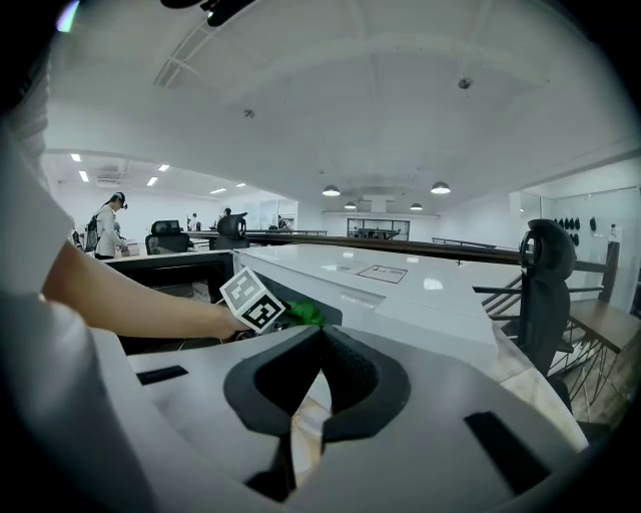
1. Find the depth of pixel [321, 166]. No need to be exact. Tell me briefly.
The z-distance from the camera to pixel [321, 166] is 475cm.
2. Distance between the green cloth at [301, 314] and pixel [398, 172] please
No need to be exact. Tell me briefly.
The distance of the green cloth at [301, 314] from pixel [398, 172] is about 577cm.
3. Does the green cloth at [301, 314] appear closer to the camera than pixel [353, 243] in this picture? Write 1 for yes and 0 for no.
1
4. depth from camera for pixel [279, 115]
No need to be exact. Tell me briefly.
The estimated depth of pixel [279, 115] from the camera is 251cm.
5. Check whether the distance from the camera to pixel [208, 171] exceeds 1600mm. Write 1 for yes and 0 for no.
1
